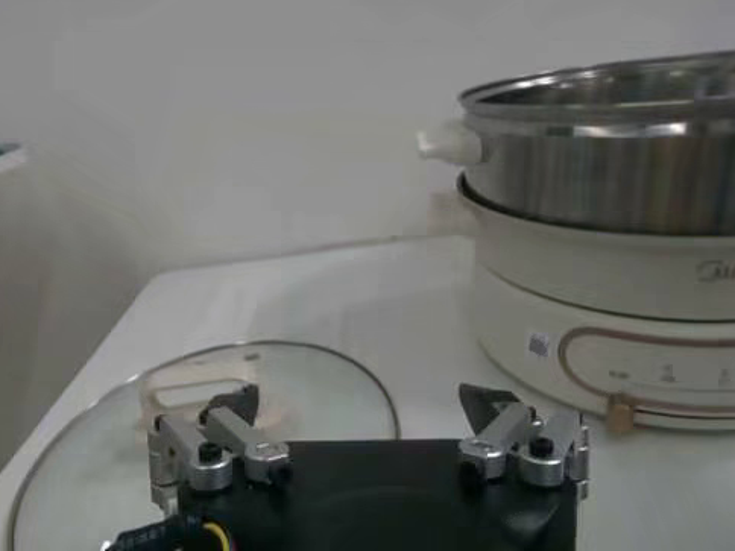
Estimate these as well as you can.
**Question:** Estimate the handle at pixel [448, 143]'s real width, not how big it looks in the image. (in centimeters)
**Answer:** Approximately 4.7 centimeters.

